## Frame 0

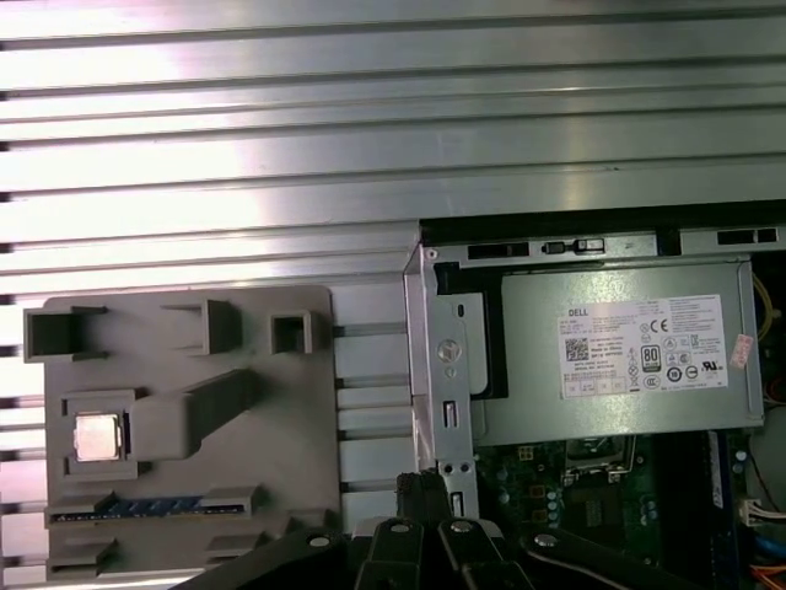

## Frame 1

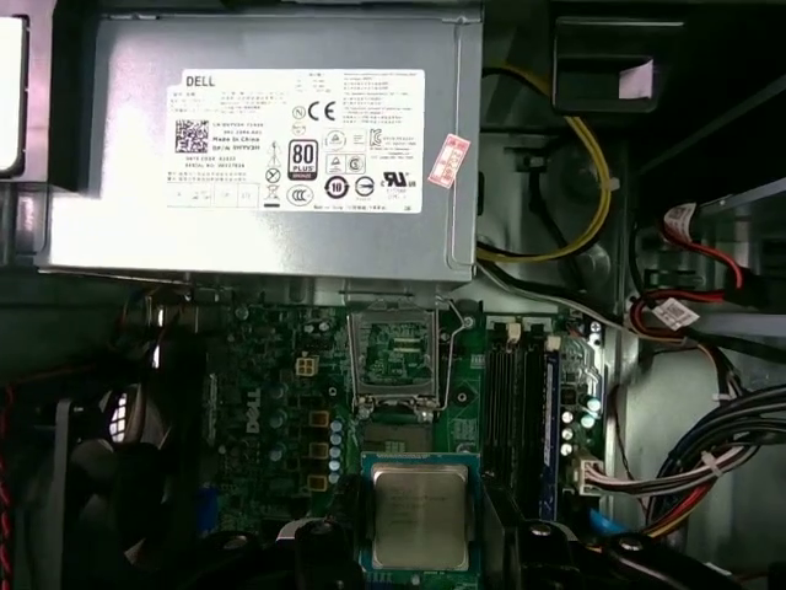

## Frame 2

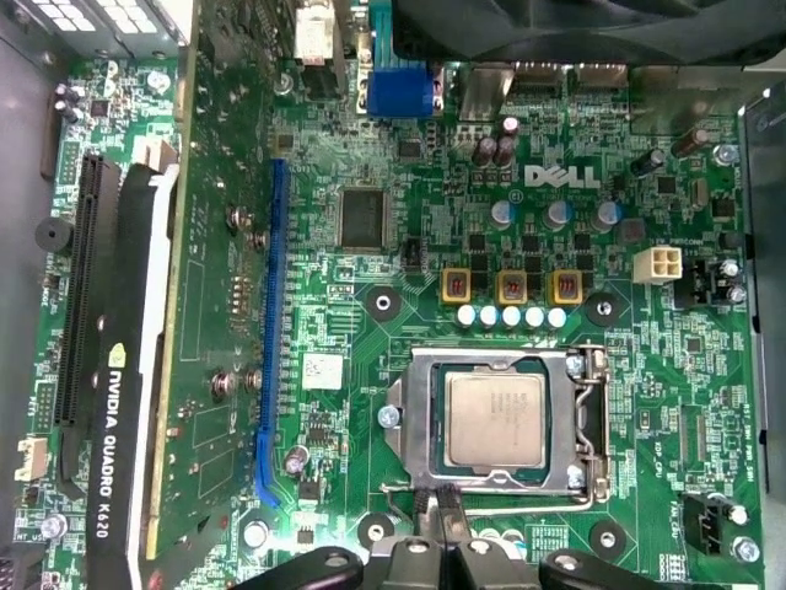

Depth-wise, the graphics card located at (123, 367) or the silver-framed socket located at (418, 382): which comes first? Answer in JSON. {"value": "graphics card"}
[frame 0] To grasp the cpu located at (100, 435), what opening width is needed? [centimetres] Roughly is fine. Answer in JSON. {"value_cm": 3}
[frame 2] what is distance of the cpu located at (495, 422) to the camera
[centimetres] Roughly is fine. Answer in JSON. {"value_cm": 16}
